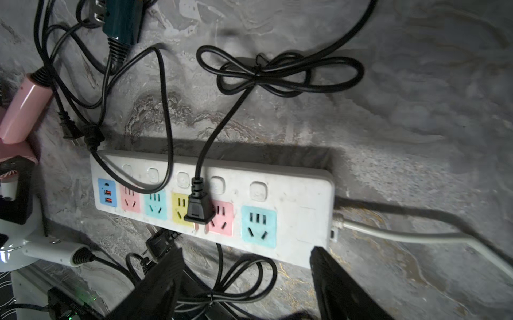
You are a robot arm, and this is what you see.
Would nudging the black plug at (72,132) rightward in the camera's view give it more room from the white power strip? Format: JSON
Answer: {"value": "no"}
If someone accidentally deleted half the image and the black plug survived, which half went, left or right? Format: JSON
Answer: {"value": "right"}
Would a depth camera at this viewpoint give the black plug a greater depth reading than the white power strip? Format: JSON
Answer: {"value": "yes"}
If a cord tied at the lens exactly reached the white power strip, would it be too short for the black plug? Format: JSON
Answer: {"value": "yes"}
